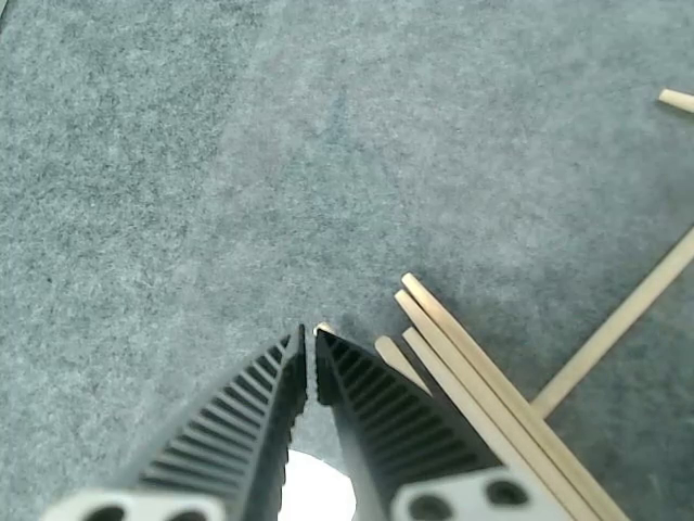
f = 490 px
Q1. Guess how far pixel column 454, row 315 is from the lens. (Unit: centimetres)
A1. 15.1 centimetres

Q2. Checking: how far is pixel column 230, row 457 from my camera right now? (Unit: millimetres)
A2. 84 millimetres

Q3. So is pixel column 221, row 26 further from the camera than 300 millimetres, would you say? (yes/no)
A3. no

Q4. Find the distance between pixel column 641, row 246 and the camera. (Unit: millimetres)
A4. 143 millimetres

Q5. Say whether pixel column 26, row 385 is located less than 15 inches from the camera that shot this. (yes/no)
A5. yes

